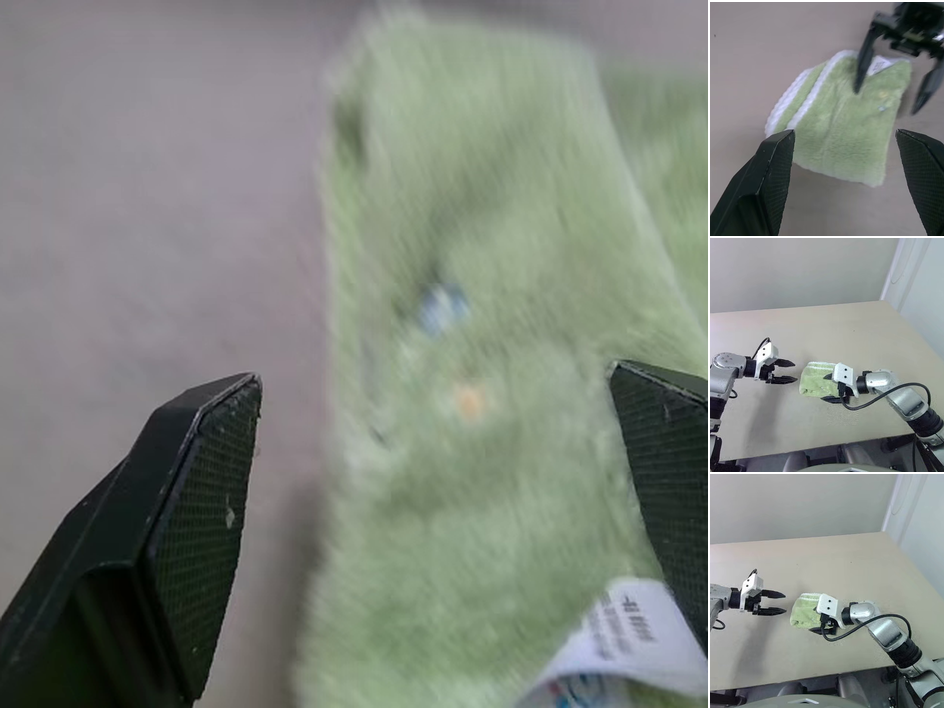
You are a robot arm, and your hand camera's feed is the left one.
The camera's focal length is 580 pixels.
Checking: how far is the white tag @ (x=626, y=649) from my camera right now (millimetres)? 80 mm.
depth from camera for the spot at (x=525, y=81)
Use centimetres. 12.2 cm.
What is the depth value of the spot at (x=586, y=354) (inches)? 4.1 in.
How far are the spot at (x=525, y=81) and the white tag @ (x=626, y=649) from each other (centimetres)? 10.9 cm.
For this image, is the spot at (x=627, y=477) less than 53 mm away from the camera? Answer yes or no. No.
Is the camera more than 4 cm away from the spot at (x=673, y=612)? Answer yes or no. Yes.
